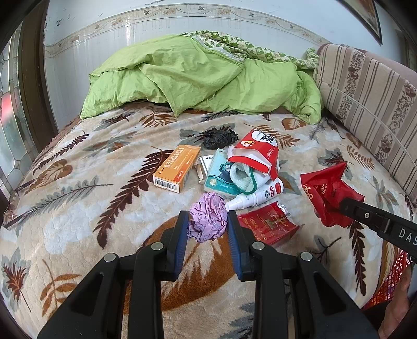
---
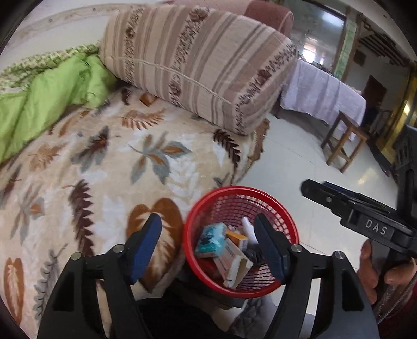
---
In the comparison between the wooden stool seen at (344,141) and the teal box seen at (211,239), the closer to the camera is the teal box.
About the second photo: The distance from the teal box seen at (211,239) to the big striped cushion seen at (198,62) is 0.429 m.
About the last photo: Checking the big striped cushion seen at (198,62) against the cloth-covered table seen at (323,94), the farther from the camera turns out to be the cloth-covered table.
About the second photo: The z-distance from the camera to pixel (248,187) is 0.313 m.
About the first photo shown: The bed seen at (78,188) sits 0.230 m from the camera.
